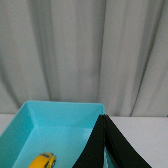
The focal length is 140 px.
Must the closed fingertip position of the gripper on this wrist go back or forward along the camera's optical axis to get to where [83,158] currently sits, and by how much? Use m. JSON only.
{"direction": "back", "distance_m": 0.040}

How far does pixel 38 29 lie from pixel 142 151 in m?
0.437

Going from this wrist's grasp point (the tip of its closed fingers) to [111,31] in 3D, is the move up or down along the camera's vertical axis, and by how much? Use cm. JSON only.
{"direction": "up", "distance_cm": 14.7}

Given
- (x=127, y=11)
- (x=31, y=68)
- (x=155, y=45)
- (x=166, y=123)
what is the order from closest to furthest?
(x=127, y=11) → (x=155, y=45) → (x=31, y=68) → (x=166, y=123)

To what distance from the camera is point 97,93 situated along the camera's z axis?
448mm

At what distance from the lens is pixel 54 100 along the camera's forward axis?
1.553 feet

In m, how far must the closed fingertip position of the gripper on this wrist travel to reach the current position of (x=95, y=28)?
0.289

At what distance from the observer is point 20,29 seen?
0.348 metres

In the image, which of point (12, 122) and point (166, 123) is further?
point (166, 123)

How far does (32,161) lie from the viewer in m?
0.332

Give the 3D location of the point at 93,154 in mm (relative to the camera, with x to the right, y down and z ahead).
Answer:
(4, 32, 63)

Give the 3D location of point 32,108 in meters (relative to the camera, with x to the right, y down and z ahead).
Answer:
(-0.160, 0.074, 0.435)

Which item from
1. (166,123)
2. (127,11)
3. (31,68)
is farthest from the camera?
(166,123)

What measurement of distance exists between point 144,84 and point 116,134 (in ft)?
1.222

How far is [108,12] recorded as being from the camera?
31.3cm

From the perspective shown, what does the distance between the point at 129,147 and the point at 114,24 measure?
1.022ft

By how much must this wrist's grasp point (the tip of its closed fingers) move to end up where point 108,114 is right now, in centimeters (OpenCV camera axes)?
(7.5, 8.6, 39.8)

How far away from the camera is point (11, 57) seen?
0.402m

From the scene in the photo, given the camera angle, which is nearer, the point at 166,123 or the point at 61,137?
the point at 61,137

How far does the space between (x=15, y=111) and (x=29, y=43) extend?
0.922ft

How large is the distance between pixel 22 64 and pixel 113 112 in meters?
0.333

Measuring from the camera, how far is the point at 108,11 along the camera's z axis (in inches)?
12.28

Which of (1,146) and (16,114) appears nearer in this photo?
(1,146)

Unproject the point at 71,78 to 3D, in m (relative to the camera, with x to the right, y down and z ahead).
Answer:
(-0.037, -0.015, 0.417)

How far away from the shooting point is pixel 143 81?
408 mm

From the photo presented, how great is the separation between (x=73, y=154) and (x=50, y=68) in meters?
0.251

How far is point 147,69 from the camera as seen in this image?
38.7cm
